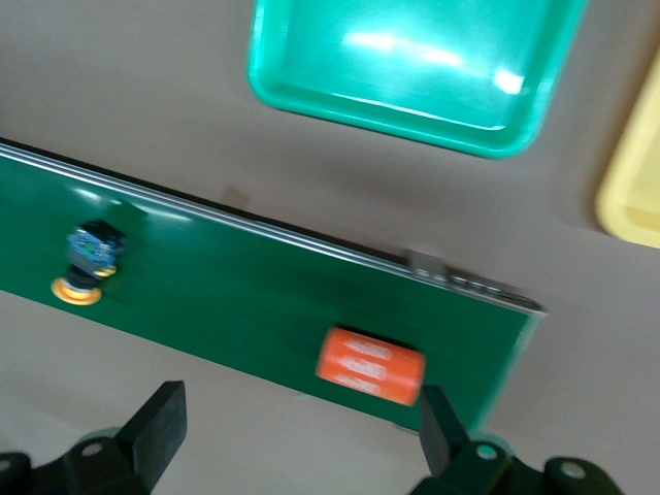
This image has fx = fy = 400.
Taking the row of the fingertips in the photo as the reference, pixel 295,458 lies below it.
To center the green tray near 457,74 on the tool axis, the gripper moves 120 millimetres to the right and 188 millimetres up.
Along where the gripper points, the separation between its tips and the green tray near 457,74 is 199 millimetres.
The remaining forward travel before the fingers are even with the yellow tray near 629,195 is 189 millimetres.
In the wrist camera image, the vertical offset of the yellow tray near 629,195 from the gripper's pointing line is 85 millimetres up.
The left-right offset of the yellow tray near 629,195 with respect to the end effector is 271 millimetres to the right.
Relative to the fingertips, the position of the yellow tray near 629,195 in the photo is higher.
